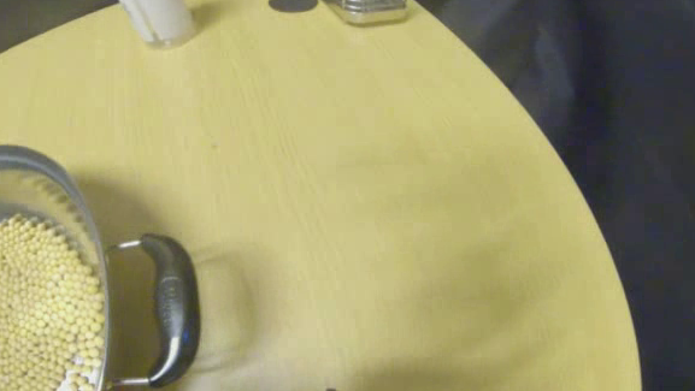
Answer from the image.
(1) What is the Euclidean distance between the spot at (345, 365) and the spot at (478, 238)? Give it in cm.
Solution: roughly 13.7 cm
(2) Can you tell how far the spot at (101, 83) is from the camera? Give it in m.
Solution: roughly 0.334 m
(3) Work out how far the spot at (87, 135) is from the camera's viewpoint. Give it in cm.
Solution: roughly 29.4 cm
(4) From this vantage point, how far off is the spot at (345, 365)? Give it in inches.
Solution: roughly 8.5 in
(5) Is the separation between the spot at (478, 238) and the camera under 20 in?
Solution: yes
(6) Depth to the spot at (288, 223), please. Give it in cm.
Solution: roughly 26.3 cm
